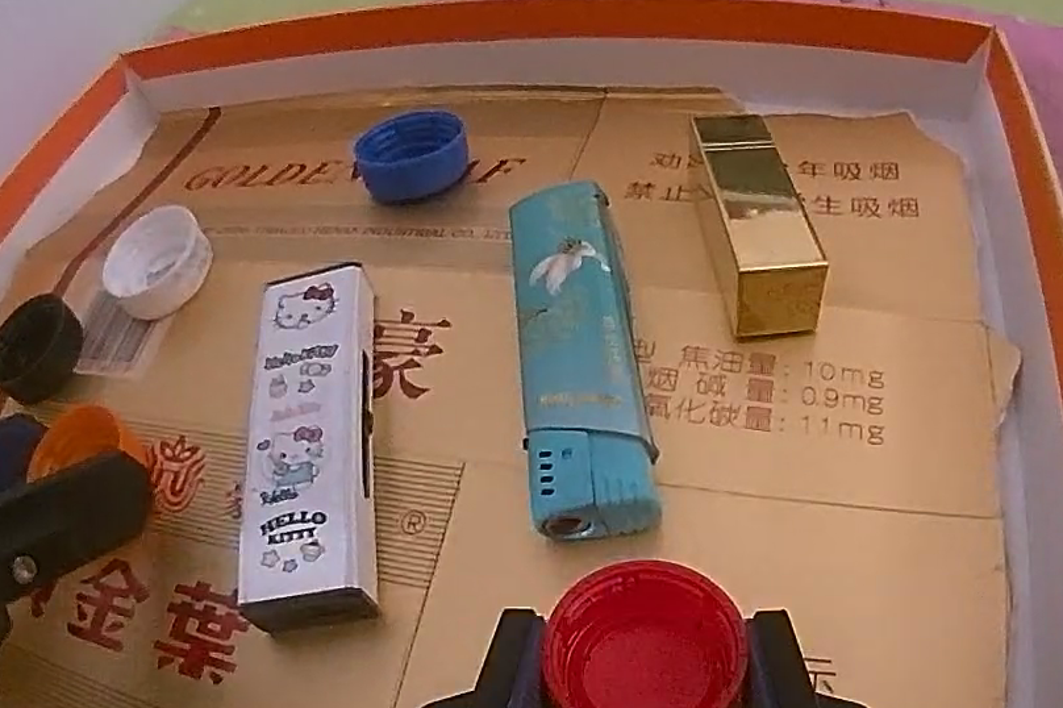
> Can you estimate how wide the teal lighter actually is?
2.2cm
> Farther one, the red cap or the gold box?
the gold box
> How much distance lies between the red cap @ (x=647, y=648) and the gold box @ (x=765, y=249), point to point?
7.9cm
